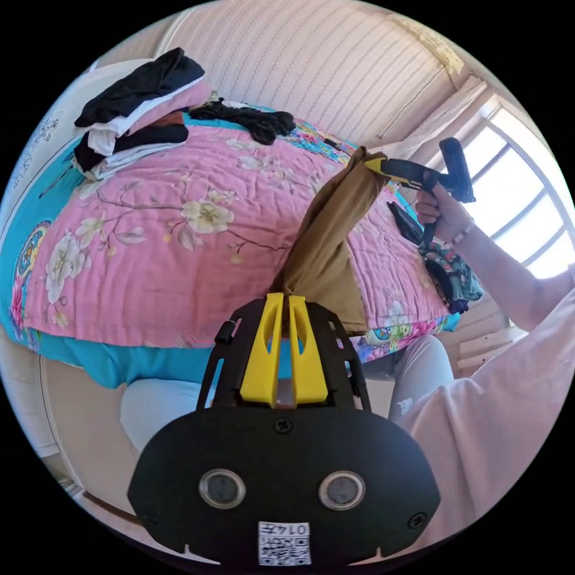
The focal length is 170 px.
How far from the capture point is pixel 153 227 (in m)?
0.210

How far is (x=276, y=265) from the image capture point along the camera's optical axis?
282 mm

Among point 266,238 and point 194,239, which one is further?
point 266,238

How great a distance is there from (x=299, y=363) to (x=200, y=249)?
23.6cm

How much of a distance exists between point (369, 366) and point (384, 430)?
2.170 ft

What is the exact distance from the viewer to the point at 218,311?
21.8cm

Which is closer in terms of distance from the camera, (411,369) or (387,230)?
(411,369)

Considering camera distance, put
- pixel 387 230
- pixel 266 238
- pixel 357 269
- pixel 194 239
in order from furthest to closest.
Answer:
pixel 387 230
pixel 357 269
pixel 266 238
pixel 194 239

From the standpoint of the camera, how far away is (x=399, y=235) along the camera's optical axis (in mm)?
608

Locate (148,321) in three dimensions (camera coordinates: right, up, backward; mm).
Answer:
(-185, -37, -172)

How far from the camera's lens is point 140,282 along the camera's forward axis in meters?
0.178

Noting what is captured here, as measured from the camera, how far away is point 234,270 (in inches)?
9.61

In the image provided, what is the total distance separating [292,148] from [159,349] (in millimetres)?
811

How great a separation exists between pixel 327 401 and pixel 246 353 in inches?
1.68

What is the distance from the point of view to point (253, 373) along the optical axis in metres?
0.068

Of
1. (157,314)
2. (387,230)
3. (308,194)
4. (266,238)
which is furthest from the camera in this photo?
(387,230)

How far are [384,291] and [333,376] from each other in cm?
39.4

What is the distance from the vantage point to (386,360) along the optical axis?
0.539 meters

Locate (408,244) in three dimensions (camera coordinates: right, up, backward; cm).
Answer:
(51.4, 21.5, -61.0)

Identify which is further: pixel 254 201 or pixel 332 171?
pixel 332 171

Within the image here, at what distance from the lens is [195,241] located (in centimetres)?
23.4

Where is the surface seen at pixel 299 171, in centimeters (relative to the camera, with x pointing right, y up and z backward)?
(3.3, 41.2, -48.4)

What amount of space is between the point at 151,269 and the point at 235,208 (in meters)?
0.186
